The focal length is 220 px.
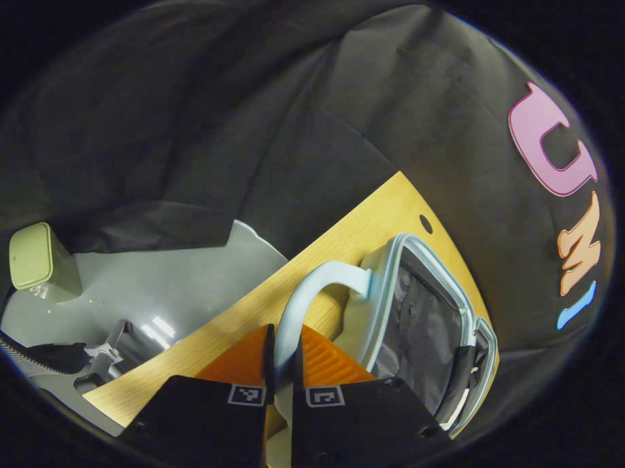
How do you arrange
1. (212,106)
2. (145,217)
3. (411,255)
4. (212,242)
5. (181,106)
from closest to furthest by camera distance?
(411,255)
(181,106)
(212,106)
(145,217)
(212,242)

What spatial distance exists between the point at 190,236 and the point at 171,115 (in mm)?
551

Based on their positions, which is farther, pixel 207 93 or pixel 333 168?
pixel 333 168

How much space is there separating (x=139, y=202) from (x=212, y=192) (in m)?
0.246

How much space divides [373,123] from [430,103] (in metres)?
0.181

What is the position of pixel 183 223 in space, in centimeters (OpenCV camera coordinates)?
(-45.9, -4.5, 68.4)

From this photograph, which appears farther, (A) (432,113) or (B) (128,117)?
(A) (432,113)

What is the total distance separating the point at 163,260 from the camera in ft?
2.346

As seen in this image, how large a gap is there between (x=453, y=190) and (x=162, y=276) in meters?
1.035

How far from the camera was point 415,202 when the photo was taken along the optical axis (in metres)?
0.501

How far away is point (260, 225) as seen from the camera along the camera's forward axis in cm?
93.1

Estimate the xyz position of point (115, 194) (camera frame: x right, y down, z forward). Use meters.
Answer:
(-0.547, -0.135, 0.417)

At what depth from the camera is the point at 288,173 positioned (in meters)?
0.707

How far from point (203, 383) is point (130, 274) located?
0.874 meters

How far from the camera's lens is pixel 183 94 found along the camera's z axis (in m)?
0.290

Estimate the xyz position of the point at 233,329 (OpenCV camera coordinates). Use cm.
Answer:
(-5.3, 7.5, 12.9)

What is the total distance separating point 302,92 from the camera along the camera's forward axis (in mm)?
469

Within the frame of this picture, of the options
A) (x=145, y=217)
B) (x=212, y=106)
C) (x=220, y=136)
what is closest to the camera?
(x=212, y=106)

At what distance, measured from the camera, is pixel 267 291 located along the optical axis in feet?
0.524

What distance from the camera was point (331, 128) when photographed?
554 mm

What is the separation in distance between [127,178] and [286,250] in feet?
2.404

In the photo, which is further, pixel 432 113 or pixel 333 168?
pixel 333 168

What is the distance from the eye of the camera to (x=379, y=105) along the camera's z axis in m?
0.462
